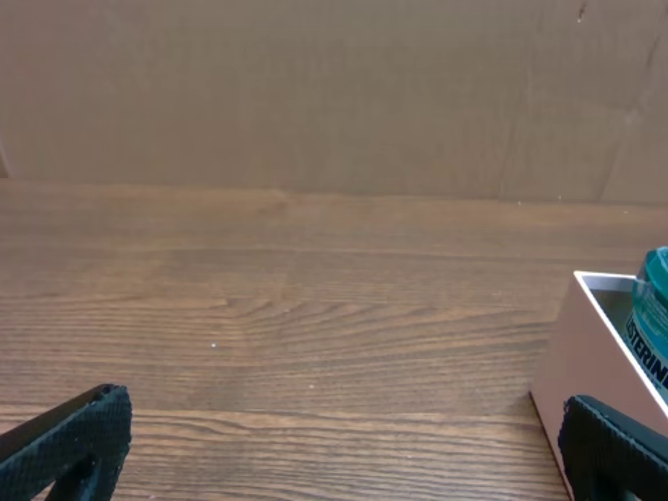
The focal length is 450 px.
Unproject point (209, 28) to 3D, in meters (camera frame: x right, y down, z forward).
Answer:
(-0.139, -0.248, 0.506)

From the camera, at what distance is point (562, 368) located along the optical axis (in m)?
0.266

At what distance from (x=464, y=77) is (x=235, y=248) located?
1.093 feet

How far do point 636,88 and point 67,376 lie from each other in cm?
66.3

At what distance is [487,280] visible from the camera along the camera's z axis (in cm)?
44.2

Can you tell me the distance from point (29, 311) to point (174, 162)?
0.894ft

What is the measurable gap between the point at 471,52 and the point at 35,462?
0.559 metres

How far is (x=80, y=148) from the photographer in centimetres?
58.2

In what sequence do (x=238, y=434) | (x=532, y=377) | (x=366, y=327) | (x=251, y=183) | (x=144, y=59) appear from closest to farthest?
(x=238, y=434) < (x=532, y=377) < (x=366, y=327) < (x=144, y=59) < (x=251, y=183)

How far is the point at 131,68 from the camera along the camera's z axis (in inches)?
20.85

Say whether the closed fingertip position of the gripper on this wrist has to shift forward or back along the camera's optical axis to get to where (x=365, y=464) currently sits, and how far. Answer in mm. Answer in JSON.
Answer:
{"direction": "forward", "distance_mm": 172}

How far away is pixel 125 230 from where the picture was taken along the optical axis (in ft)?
1.642

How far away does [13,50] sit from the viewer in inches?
20.51

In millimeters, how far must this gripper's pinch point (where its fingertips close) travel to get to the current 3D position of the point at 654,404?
163

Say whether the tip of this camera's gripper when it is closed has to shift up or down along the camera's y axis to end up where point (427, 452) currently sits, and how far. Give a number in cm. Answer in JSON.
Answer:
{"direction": "down", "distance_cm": 9.0}

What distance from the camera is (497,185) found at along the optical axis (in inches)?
23.75

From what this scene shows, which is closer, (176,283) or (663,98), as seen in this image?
(176,283)

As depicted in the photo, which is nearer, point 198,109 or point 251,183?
point 198,109

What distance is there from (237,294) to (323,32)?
31.1 centimetres

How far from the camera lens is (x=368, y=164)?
1.934ft

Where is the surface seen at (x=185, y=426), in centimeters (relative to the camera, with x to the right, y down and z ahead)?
(-9.3, 11.1, 28.5)

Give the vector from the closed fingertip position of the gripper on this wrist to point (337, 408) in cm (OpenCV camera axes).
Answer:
(0.1, 7.1, 20.6)

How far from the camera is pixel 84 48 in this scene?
51.9cm

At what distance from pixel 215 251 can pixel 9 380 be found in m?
0.207

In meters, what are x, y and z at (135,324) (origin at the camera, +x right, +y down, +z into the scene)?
(-0.159, 0.060, 0.366)

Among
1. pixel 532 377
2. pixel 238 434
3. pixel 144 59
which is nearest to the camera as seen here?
pixel 238 434

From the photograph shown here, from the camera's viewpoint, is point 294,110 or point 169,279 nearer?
point 169,279
